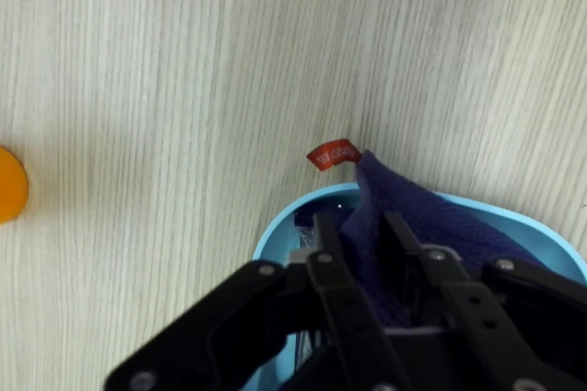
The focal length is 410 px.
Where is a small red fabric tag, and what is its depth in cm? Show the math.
Position in the image: (335, 153)
Endpoints: (308, 160), (357, 148)
Size in pixels = √((357 - 308)² + (160 - 148)²) = 50 px
Real size ≈ 3.0 cm
Depth = focal length · real size / size in pixels = 410 · 3.0 / 50 = 24.6 cm
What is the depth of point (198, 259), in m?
0.27
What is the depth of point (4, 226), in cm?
29.4
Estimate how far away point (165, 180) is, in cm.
26.6
